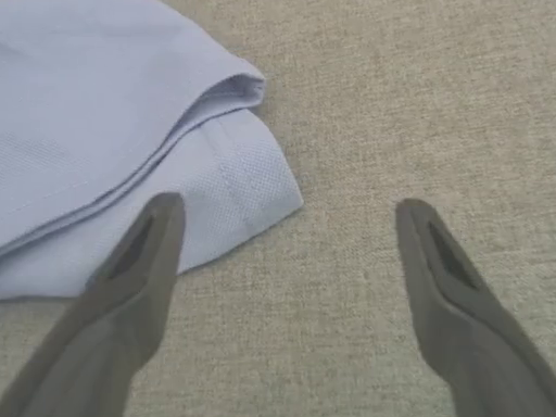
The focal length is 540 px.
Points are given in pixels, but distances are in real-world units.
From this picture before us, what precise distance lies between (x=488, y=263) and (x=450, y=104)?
56 mm

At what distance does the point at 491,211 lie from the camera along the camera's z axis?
0.153 m

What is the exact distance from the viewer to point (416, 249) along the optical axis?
9.6cm

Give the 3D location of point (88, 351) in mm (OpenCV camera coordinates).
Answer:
(-26, 19, 74)

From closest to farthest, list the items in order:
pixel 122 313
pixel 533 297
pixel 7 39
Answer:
pixel 122 313 → pixel 533 297 → pixel 7 39

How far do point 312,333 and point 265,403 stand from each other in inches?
0.86

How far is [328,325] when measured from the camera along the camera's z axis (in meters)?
0.151

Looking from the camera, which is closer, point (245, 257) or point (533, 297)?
point (533, 297)

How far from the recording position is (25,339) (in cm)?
17.6

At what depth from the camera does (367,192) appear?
0.166 m

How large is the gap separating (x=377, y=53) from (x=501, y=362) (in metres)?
0.143

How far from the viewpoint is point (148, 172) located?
6.53 inches

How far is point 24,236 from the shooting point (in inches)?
6.48

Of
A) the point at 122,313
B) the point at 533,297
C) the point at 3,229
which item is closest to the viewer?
the point at 122,313

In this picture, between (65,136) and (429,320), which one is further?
(65,136)

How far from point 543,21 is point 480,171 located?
0.067 m

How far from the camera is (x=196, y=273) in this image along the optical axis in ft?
0.559

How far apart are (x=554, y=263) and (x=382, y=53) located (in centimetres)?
9.5

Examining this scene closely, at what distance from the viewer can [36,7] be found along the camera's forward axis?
0.684 ft

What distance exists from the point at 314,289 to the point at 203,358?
37 mm

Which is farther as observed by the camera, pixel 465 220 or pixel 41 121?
pixel 41 121

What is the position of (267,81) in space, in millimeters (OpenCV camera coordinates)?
(-3, -49, 203)

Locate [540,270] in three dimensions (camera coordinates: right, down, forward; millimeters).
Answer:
(69, 16, 142)
